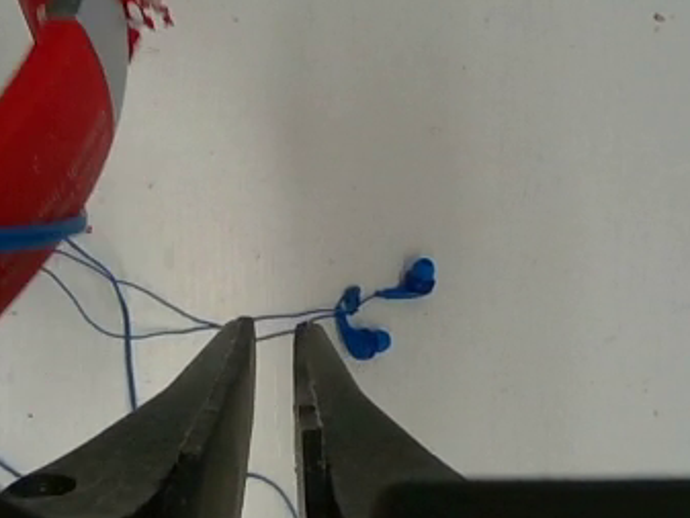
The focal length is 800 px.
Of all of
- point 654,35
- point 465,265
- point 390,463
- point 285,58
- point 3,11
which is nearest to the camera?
point 390,463

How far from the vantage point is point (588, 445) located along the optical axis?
1.506 ft

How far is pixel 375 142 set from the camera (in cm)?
42.4

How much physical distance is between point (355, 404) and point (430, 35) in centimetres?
35.9

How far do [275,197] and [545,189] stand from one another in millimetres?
153

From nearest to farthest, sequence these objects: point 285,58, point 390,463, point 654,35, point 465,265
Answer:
point 390,463
point 285,58
point 465,265
point 654,35

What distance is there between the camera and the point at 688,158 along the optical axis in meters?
0.475

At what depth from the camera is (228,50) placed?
402mm

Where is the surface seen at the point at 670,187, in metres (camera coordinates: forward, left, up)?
(0.472, -0.188, 0.042)

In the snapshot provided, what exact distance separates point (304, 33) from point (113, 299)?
16.6cm

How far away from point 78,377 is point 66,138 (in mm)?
314

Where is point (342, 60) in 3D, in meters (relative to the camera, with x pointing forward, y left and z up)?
(0.419, 0.001, 0.104)

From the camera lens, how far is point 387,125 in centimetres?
42.5

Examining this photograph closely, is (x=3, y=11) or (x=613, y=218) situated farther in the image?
(x=613, y=218)

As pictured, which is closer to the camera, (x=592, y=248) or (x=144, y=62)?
(x=144, y=62)

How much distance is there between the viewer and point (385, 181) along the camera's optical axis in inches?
16.74

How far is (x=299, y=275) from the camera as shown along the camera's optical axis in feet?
1.355

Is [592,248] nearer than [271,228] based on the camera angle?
No

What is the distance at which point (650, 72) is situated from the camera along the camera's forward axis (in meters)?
0.468

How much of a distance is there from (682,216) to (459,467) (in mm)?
196

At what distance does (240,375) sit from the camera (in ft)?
0.414

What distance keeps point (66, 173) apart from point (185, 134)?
1.015 feet

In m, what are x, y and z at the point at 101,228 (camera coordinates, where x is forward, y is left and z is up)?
(0.386, 0.119, 0.015)
